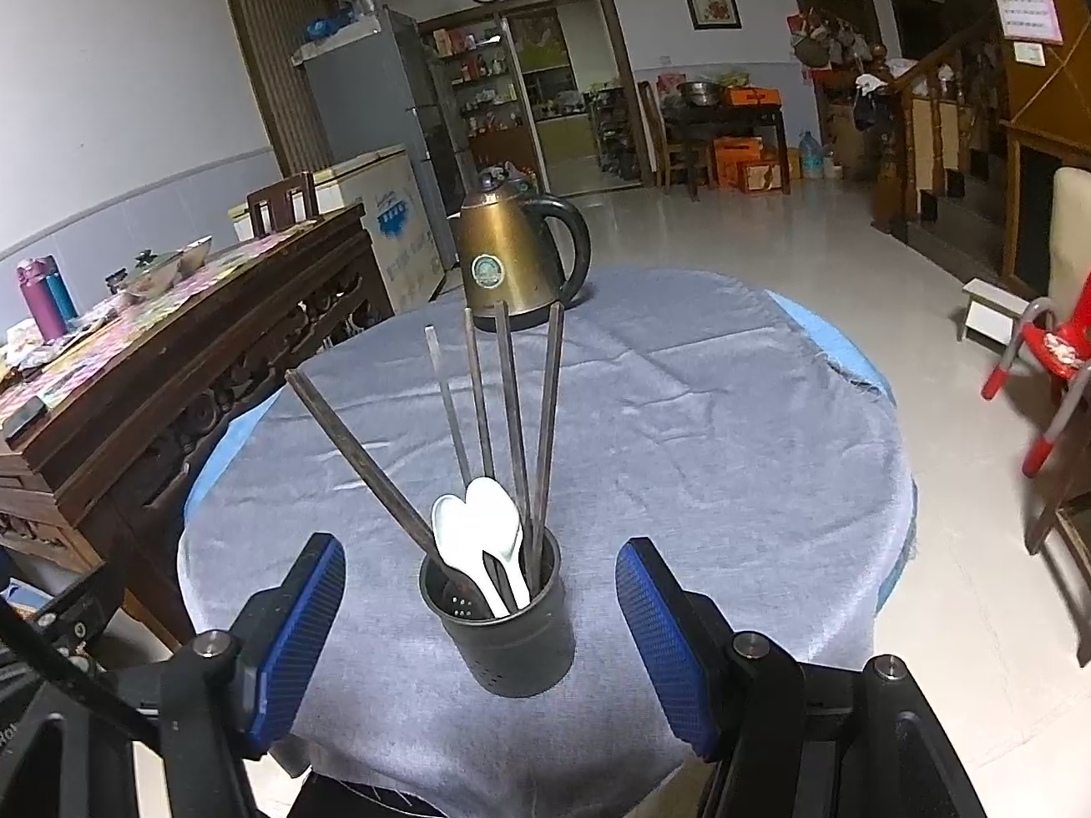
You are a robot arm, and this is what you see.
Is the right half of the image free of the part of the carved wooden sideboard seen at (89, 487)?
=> Yes.
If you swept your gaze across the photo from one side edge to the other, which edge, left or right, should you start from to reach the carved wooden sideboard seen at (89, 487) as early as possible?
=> Left.
